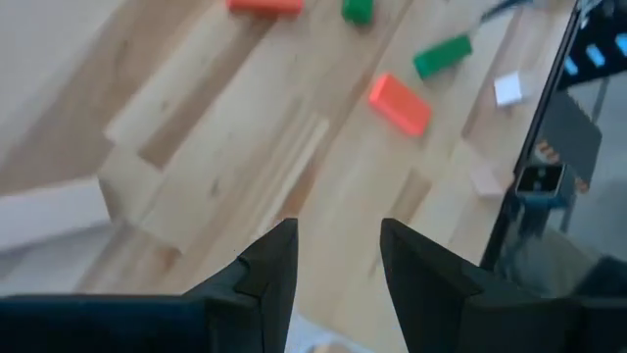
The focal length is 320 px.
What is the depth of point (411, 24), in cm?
33.5
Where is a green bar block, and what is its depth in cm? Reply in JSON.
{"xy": [432, 60], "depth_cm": 32.5}
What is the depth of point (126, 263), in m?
0.21
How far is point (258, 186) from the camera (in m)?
0.25
